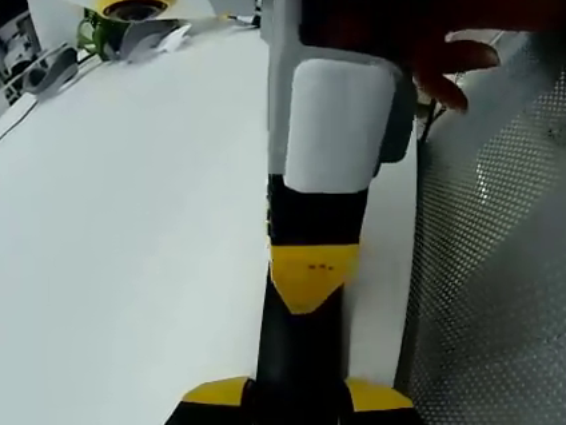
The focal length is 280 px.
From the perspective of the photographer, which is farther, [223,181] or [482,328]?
[223,181]

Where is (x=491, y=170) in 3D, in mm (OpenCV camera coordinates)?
(122, -28, 132)

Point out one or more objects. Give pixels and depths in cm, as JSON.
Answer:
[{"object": "white table", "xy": [98, 285], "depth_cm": 15.3}, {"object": "black remote control", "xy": [293, 344], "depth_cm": 10.8}]

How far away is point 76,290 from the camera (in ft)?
0.495

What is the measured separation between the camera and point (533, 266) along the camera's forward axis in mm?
87

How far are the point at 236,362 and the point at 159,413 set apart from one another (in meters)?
0.052

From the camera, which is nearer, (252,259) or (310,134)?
(310,134)

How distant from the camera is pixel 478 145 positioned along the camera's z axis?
0.148 m

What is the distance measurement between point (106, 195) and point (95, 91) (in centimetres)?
31.1

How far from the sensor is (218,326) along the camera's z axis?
136 millimetres

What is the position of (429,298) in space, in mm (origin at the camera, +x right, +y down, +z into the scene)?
(82, 48, 138)

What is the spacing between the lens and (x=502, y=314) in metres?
0.094

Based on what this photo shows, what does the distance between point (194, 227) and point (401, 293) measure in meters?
0.131

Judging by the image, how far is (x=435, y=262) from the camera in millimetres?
148

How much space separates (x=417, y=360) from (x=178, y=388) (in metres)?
0.126

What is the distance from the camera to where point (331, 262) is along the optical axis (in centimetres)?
8.5

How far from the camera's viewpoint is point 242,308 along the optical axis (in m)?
0.142

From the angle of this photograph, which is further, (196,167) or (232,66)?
(232,66)
